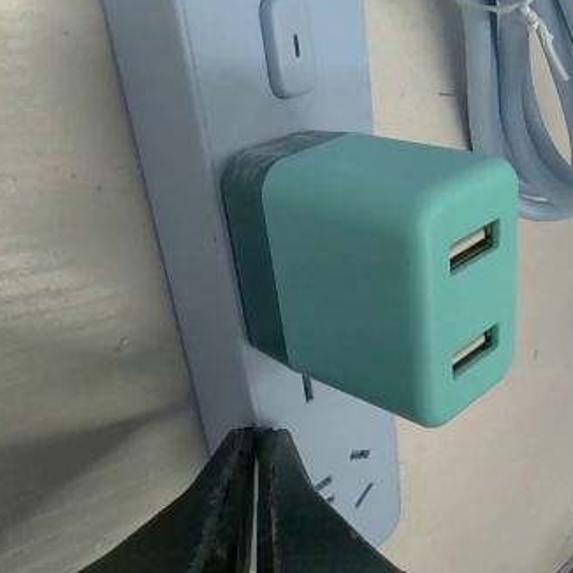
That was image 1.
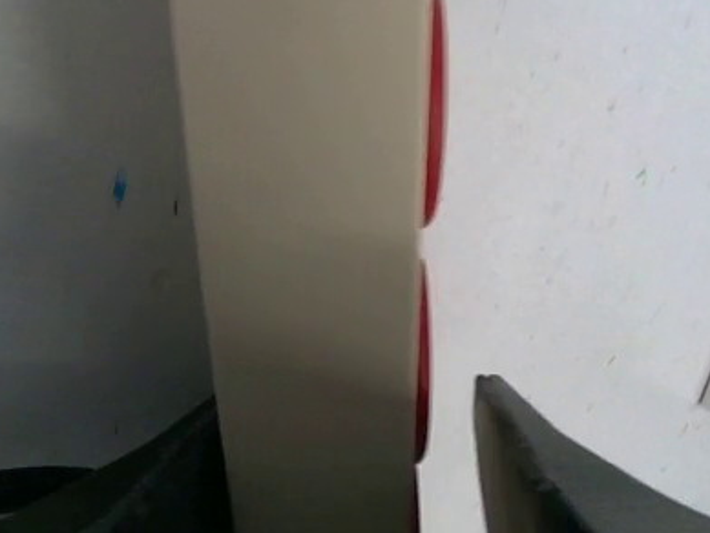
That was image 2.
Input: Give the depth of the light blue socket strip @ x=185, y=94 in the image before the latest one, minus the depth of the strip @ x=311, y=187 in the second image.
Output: 3.4 centimeters
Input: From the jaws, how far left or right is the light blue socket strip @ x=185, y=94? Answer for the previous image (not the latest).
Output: Left: 1.1 centimeters
